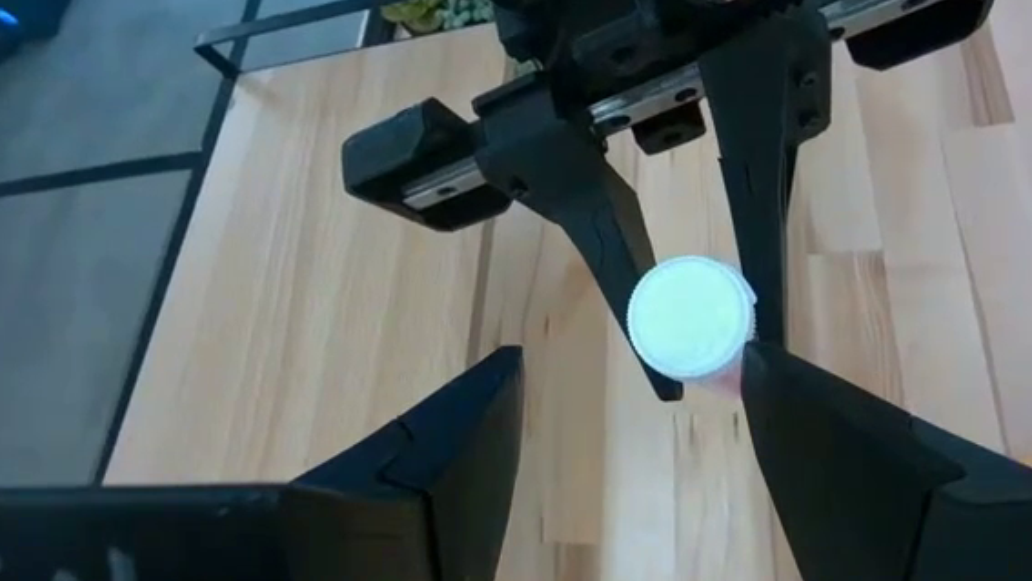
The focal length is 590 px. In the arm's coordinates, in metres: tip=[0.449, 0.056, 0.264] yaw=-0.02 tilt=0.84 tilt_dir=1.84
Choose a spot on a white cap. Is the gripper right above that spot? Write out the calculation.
White cap: at (690, 315)
Where the gripper would land: (736, 493)
Offset right in the image ≈ 0.010 m (measured parallel to the ground, though from here the point appears left of the landing spot)
Offset up in the image ≈ 0.015 m
Image right, in the arm's axes = (cos(yaw), sin(yaw)) = (cos(-0.02), sin(-0.02)) = (1.000, -0.020)
Image up, in the arm's axes = (-sin(yaw), cos(yaw)) = (0.020, 1.000)
Move = offset right × image right + offset up × image up = 0.010 × (1.000, -0.020) + 0.015 × (0.020, 1.000) = (0.010, 0.015) m
Goal = tip + move = (0.449, 0.056) + (0.010, 0.015) = (0.459, 0.071) m
Length of the move = √(0.010² + 0.015²) = 0.018 m
Lined up (within 0.02 m)? 0.018 < 0.02, so yes
